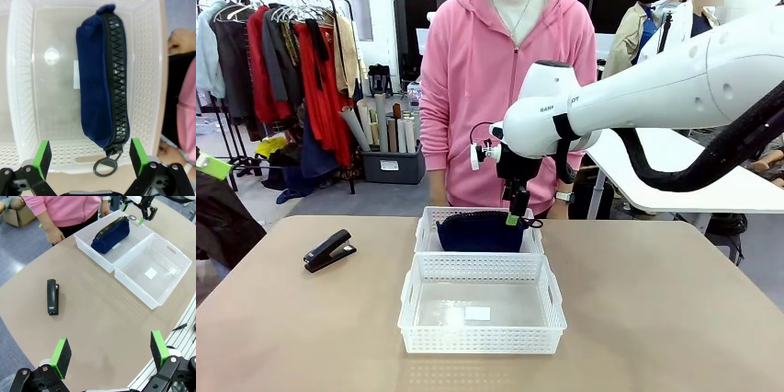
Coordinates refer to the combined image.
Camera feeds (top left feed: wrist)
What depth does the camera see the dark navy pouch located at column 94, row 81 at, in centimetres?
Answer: 21.9
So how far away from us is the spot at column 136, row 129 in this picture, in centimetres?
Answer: 27.2
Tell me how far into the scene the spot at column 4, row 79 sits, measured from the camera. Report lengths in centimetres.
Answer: 22.9
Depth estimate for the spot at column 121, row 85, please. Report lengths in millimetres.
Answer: 178
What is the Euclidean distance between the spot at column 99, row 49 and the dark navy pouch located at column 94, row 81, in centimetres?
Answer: 5.0
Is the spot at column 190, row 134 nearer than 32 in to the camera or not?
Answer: Yes
